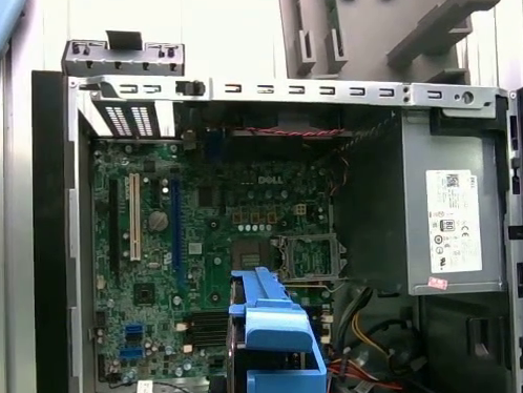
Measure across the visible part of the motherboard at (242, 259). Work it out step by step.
Real span ≈ 24.8 cm
Edge pixels: (95, 261), (341, 259)
Span in pixels = √((341 - 95)² + (261 - 259)²) = 246 px
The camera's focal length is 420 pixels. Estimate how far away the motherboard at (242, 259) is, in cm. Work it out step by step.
Depth = focal length × real span / span in pixels = 420 × 24.8 / 246 = 42.3 cm
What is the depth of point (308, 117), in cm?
30.1
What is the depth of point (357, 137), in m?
0.392
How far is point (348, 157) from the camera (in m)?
0.416
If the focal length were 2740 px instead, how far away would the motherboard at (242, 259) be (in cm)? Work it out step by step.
Depth = focal length × real span / span in pixels = 2740 × 24.8 / 246 = 276.2 cm
